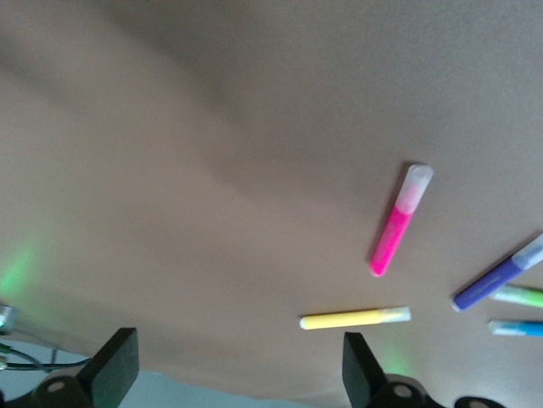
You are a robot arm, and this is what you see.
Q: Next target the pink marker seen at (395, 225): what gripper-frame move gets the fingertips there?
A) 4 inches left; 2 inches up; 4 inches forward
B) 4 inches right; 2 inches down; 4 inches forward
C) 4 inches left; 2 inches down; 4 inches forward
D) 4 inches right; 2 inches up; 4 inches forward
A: D
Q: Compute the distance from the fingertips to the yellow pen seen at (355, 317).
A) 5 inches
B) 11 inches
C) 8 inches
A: B
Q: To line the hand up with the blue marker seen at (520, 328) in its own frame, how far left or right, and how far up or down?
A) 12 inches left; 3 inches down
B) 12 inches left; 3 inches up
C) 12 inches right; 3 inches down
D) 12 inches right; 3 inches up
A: C
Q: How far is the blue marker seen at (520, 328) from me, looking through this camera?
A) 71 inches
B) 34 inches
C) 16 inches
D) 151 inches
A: C
